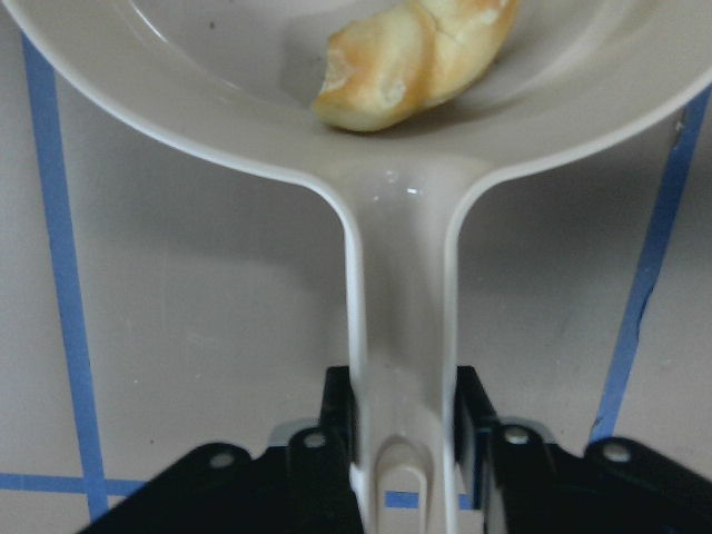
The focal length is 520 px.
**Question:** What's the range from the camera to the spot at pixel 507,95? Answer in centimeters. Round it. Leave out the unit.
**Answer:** 19

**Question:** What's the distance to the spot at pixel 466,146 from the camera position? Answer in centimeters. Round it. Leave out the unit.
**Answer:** 17

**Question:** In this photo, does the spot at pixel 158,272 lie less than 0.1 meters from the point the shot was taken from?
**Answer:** no

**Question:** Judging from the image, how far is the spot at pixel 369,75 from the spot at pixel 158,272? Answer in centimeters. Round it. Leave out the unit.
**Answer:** 12

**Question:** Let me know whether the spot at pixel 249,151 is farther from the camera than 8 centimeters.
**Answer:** yes

